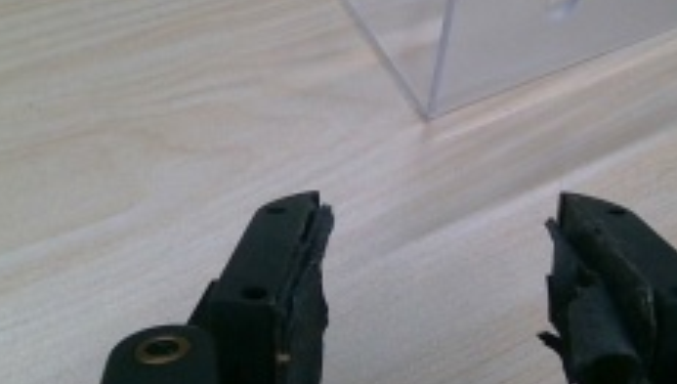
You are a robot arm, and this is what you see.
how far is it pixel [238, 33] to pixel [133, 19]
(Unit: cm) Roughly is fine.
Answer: Pixel [238, 33] and pixel [133, 19] are 3 cm apart.
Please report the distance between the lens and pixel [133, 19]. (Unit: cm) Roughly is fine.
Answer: From the lens, pixel [133, 19] is about 21 cm away.
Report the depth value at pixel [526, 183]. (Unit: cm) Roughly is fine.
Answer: Relative to the camera, pixel [526, 183] sits at a depth of 18 cm.
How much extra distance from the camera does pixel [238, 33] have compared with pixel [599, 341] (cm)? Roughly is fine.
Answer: Seen from the camera, pixel [238, 33] lies further off than pixel [599, 341] by about 13 cm.
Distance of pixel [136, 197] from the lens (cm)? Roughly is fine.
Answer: Pixel [136, 197] sits 17 cm from the camera.
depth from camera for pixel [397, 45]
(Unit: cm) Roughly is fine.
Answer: Pixel [397, 45] appears at a camera distance of 20 cm.
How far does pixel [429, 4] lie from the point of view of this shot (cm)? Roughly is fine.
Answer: Pixel [429, 4] is at a depth of 22 cm.
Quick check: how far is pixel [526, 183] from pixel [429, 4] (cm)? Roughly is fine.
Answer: The 3D distance between pixel [526, 183] and pixel [429, 4] comes to 8 cm.
